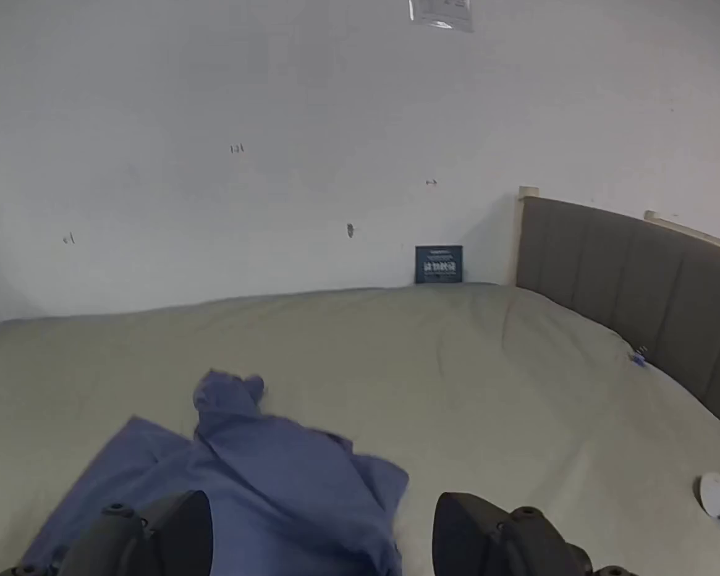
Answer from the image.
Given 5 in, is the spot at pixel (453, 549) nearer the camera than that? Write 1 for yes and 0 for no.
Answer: 1
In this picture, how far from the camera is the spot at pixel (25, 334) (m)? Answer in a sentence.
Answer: In camera coordinates, the spot at pixel (25, 334) has a depth of 0.784 m.
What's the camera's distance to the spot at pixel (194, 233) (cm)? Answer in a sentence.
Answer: In this image, the depth of the spot at pixel (194, 233) is roughly 103.0 cm.
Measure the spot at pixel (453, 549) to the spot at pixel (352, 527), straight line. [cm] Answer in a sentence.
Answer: Between the spot at pixel (453, 549) and the spot at pixel (352, 527), the distance is 22.9 cm.
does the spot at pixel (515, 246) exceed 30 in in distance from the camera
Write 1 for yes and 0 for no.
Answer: 1
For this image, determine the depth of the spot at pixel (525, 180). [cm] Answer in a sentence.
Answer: From the lens, the spot at pixel (525, 180) is about 118.5 cm away.
